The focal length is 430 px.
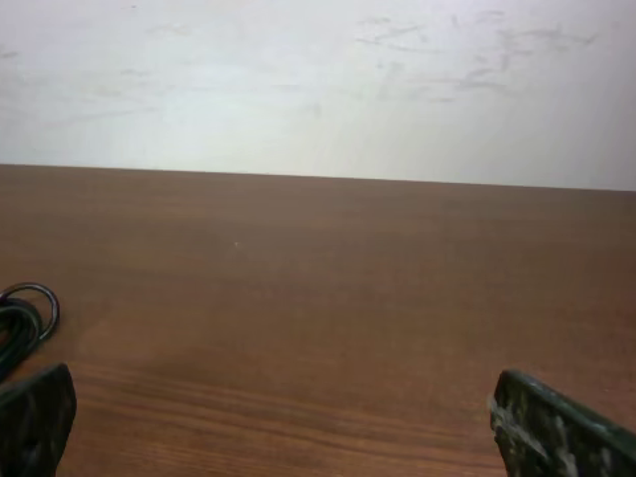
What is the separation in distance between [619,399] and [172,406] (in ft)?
0.971

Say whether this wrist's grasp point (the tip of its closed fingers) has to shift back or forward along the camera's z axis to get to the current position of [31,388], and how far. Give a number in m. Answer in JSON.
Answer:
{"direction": "back", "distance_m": 0.019}

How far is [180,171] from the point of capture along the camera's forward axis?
0.645 m

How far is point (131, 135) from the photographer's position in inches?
24.61

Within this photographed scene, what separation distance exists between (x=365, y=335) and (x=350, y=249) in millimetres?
128

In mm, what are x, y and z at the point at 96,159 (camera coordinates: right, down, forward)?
(-349, -124, 651)

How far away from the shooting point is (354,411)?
0.284 metres

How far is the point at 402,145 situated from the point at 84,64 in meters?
0.458

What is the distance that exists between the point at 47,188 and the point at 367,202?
457 mm

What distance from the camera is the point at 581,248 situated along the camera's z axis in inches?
18.10

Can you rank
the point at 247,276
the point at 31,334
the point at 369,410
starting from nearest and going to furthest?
the point at 369,410, the point at 31,334, the point at 247,276

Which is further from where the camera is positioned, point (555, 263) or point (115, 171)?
point (115, 171)

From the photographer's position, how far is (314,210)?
0.534 metres

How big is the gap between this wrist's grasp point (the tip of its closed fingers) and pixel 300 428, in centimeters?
19.7

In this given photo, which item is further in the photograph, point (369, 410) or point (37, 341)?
point (37, 341)

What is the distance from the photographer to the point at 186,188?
23.24 inches

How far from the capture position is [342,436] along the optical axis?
10.52 inches

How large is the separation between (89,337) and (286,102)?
15.16 inches

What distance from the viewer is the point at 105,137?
24.85 inches

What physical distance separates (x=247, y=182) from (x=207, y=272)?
22.2 centimetres

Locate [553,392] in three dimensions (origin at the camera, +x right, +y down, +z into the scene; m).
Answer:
(0.044, 0.029, 0.083)

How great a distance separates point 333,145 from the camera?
1.972ft

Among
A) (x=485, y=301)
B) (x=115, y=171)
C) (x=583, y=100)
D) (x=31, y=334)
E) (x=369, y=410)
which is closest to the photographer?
(x=369, y=410)

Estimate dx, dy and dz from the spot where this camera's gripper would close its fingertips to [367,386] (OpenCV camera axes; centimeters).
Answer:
(4.1, 6.8, 20.7)

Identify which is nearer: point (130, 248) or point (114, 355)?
point (114, 355)

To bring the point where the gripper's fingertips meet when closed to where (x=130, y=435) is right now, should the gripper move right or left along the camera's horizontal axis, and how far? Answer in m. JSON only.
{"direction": "left", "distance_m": 0.111}

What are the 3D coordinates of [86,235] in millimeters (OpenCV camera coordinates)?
(-269, -4, 480)
